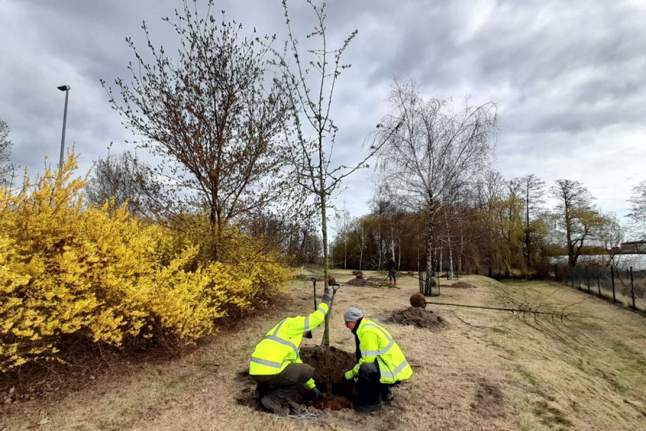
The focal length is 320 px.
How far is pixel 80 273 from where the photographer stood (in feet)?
13.2

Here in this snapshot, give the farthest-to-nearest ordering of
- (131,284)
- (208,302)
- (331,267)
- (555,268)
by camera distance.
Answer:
(331,267)
(555,268)
(208,302)
(131,284)

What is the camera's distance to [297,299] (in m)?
10.6

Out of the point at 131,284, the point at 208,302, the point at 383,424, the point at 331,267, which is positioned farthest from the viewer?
the point at 331,267

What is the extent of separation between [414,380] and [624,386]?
4481 millimetres

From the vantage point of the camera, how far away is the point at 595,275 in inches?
685

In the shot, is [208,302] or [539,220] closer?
[208,302]

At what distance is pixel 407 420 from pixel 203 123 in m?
6.21

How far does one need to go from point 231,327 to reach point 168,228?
250 centimetres

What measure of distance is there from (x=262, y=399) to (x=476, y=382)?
115 inches

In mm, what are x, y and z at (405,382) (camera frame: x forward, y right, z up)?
(4387, 1131, -2280)

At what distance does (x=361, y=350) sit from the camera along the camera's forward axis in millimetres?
3768

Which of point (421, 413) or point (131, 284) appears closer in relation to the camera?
point (421, 413)

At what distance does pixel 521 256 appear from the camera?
27609 millimetres

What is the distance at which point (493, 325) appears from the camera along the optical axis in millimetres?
7883

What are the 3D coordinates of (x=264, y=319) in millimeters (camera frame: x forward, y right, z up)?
(7727, -1421, -2497)

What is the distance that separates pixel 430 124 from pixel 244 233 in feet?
26.7

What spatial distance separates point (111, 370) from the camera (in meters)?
4.34

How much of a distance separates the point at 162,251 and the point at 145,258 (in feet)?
4.81

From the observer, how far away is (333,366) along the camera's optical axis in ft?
16.2

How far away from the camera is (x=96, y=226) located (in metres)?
4.38

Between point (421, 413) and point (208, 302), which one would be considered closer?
point (421, 413)

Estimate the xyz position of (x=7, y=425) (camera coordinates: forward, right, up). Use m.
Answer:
(3.11, -3.06, -2.04)
